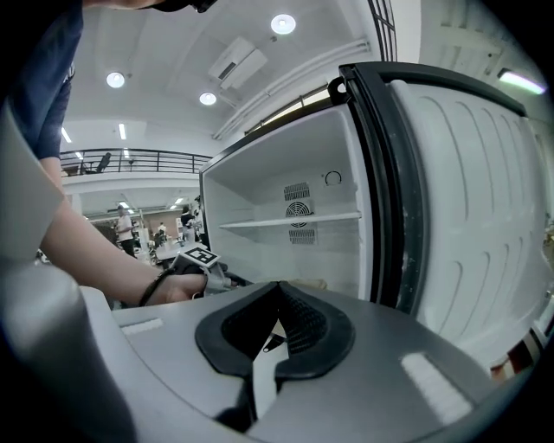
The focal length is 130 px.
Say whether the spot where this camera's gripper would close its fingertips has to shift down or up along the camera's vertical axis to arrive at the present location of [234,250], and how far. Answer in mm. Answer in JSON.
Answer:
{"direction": "down", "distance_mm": 45}

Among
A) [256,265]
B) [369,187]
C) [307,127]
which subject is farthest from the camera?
[256,265]

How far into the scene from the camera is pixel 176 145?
3.49 m

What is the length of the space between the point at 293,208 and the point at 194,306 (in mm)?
369

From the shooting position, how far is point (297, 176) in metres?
0.39

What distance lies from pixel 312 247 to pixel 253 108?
478.7cm

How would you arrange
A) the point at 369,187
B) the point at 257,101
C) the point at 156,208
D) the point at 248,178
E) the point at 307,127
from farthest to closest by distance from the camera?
the point at 156,208 > the point at 257,101 > the point at 248,178 > the point at 307,127 > the point at 369,187

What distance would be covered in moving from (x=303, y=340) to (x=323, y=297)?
3.4 centimetres

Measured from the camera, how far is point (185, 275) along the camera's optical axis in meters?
0.20

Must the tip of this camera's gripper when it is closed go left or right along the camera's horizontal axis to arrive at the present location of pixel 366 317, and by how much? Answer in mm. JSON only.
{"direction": "right", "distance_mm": 53}

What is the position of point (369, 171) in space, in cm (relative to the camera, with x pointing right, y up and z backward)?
(10.7, 5.7, -13.0)

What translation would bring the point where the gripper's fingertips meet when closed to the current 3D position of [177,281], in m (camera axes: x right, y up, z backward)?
(-0.168, -0.053, -0.074)

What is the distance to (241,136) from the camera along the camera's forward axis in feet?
14.63

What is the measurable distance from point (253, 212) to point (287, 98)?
4.36 m

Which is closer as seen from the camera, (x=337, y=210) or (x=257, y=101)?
(x=337, y=210)

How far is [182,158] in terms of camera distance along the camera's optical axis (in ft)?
12.29

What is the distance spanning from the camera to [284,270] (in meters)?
0.46

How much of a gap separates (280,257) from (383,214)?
40.3cm

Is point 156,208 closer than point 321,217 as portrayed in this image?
No

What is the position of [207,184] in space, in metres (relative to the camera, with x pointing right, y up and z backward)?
(-0.200, 0.100, -0.338)

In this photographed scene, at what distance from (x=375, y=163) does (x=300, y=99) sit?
4493mm

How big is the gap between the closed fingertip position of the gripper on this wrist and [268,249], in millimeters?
393

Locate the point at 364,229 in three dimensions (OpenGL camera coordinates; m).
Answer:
(0.109, -0.012, -0.147)

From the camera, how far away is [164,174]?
3427mm

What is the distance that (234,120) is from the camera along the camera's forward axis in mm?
3896

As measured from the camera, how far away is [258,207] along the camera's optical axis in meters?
0.49
